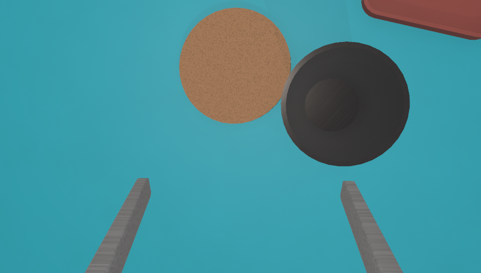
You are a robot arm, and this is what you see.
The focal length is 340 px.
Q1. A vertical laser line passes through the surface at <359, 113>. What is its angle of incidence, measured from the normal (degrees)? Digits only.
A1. 82

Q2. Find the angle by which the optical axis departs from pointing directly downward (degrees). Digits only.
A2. 12

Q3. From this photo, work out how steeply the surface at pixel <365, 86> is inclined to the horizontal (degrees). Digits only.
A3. 83

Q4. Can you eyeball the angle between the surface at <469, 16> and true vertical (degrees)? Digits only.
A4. 90

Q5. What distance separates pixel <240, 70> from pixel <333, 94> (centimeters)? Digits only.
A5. 8.3

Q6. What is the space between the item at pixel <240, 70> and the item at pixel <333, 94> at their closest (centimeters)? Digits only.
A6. 1.5

